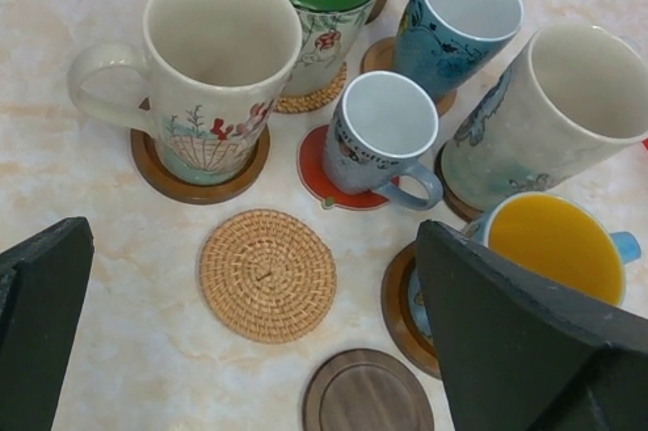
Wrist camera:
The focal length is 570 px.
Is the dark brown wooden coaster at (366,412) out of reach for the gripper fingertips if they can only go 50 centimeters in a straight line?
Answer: No
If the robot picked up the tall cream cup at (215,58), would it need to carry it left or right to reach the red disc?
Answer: Right
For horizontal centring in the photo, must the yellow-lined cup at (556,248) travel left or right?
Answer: Left
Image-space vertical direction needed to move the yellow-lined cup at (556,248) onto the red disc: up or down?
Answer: Up
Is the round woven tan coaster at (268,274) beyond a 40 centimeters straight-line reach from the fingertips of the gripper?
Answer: No
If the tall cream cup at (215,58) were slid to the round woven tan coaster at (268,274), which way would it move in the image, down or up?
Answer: Down
